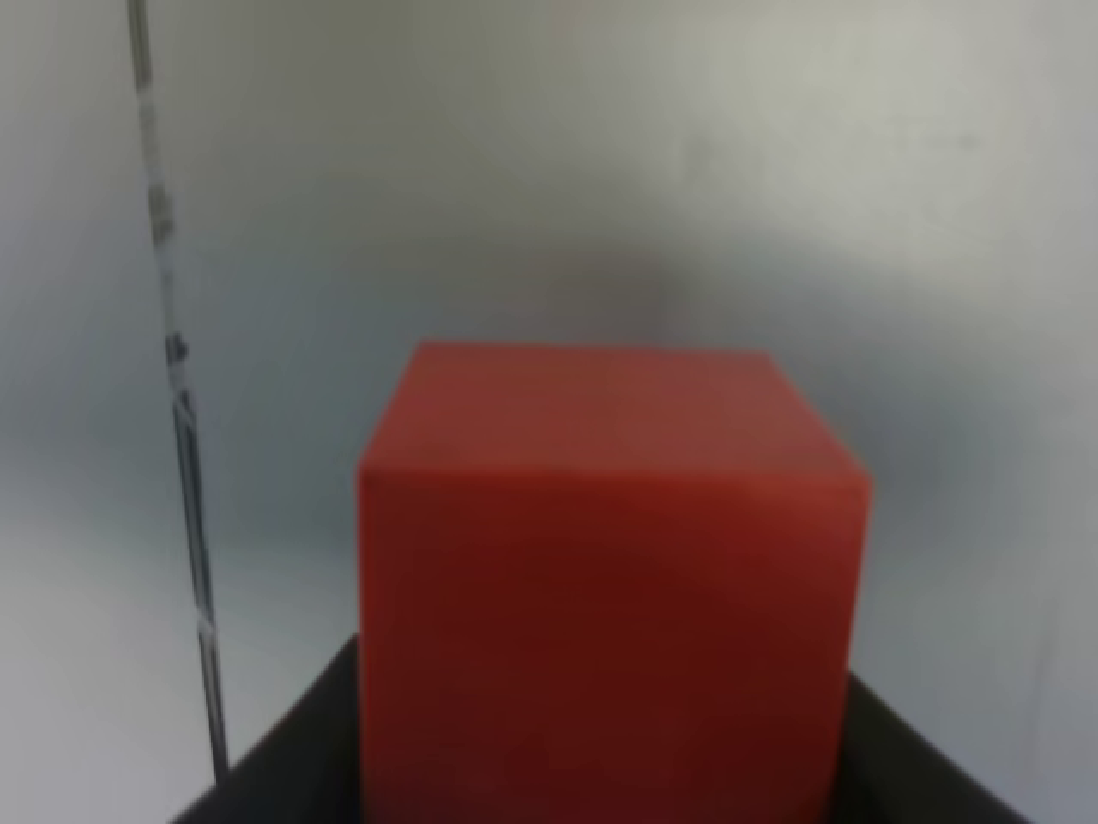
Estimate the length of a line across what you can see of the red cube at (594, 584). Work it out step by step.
True size ≈ 3.9 cm
Edges: (361, 584), (855, 584)
Size in pixels = 855 - 361 = 494 px
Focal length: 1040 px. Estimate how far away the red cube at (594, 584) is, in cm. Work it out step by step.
Depth = focal length * true size / size in pixels = 1040 * 3.9 / 494 = 8.2 cm
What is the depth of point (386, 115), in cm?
13.5
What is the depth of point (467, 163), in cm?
13.7
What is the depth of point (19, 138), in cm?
13.6
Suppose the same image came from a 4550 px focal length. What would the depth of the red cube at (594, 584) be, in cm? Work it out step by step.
Depth = focal length * true size / size in pixels = 4550 * 3.9 / 494 = 35.9 cm
